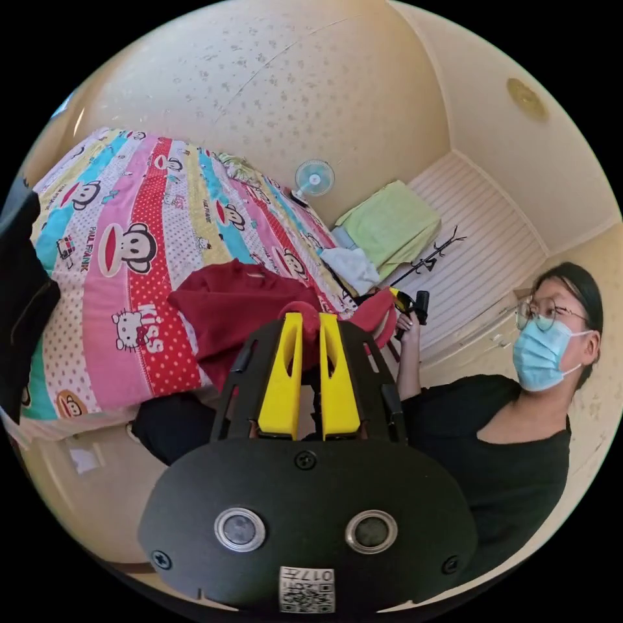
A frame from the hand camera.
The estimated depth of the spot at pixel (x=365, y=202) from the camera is 2.28 meters.
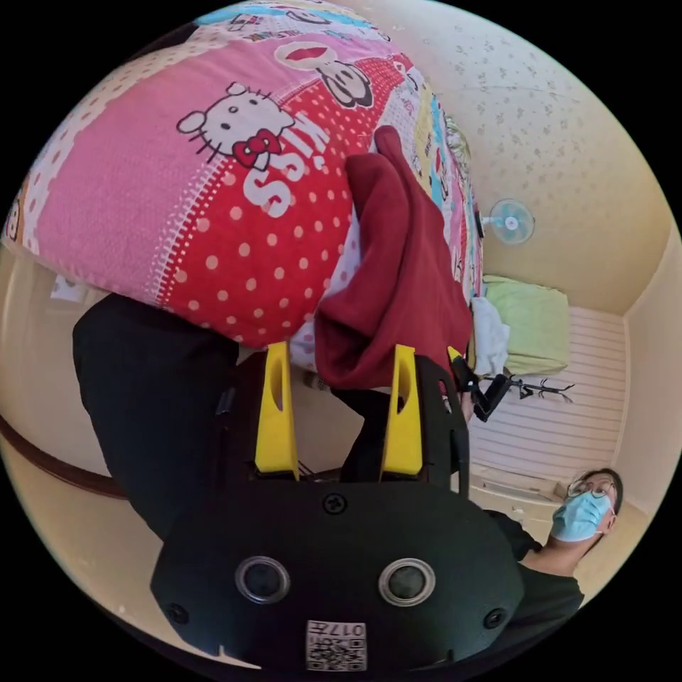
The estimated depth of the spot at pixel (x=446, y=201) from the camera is 0.49 meters.
